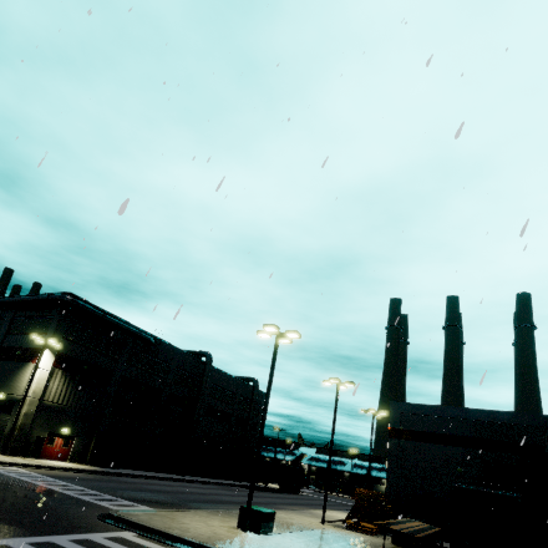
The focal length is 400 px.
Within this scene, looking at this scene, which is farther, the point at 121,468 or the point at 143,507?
the point at 121,468

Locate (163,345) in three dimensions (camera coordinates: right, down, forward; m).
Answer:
(-13.53, 9.23, 47.69)

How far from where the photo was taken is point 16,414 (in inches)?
1224

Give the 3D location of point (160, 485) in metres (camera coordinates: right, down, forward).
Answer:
(-10.23, 19.21, 33.49)

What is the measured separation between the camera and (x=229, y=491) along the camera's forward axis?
135 feet

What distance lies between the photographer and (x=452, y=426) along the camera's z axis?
34702 mm

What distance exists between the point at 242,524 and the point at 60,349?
86.2 feet

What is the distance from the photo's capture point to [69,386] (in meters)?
36.1

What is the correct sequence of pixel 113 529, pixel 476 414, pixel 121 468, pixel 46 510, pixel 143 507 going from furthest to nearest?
pixel 121 468, pixel 476 414, pixel 143 507, pixel 46 510, pixel 113 529

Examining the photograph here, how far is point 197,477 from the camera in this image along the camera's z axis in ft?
161

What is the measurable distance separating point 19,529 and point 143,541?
4057 mm

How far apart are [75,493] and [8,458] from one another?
12710 millimetres

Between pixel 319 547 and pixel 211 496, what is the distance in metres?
18.4

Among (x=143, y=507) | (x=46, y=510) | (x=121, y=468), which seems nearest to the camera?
(x=46, y=510)

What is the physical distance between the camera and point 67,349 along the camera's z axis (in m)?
36.5

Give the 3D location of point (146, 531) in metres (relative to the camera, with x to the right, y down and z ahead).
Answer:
(-4.96, 10.10, 14.28)

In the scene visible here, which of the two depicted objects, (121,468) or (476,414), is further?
(121,468)

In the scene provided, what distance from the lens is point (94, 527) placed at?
13.7 m

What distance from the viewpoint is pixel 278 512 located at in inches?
1083

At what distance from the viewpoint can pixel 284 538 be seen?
1755 cm

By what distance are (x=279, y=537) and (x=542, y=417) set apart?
85.4ft

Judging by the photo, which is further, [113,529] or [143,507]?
[143,507]

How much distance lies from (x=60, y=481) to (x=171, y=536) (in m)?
14.7
